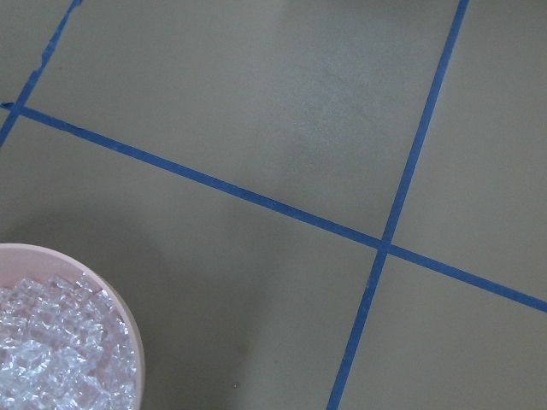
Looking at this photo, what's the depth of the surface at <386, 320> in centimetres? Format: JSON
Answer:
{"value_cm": 38}
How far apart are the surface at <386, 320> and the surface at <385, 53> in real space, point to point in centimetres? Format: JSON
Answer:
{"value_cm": 28}
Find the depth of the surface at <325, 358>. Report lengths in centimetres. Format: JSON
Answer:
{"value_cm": 37}
